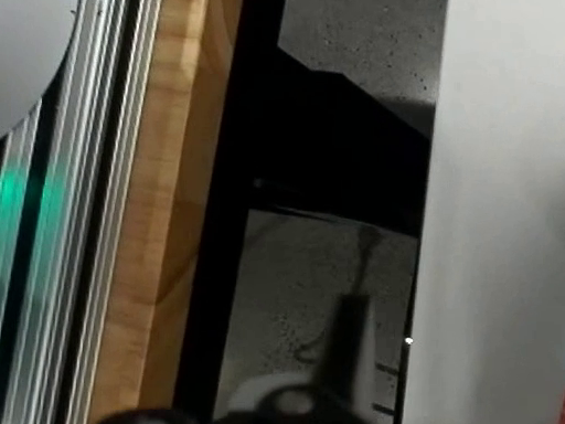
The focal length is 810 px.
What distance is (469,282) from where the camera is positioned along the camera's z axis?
10.89 inches

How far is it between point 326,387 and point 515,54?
18.9 cm

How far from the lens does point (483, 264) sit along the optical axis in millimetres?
275

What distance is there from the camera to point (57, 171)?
1.205ft

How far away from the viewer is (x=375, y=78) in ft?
4.20

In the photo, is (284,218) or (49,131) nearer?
(49,131)

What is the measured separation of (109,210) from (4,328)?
0.215ft

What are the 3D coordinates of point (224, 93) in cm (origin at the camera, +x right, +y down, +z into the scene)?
(-2.7, -5.9, 42.0)

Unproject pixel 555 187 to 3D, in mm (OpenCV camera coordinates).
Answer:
(93, -9, 266)

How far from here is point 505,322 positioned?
269mm

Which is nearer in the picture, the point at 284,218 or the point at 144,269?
the point at 144,269

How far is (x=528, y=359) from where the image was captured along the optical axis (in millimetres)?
265

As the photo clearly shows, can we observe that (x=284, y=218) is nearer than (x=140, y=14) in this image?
No

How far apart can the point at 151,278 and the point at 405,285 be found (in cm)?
87.7

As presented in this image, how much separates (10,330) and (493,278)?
0.686 ft

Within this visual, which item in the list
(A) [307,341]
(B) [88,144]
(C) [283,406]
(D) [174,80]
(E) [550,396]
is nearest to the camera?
(C) [283,406]

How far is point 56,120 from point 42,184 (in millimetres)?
28

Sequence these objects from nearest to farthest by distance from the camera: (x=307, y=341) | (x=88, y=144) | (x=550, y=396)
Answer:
(x=550, y=396)
(x=88, y=144)
(x=307, y=341)

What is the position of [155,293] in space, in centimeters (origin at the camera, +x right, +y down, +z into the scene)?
(-5.6, 3.7, 38.6)

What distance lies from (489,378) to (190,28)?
8.50 inches

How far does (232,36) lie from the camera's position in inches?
16.45

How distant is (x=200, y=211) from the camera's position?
0.41m

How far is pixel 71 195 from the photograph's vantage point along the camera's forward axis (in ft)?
1.20
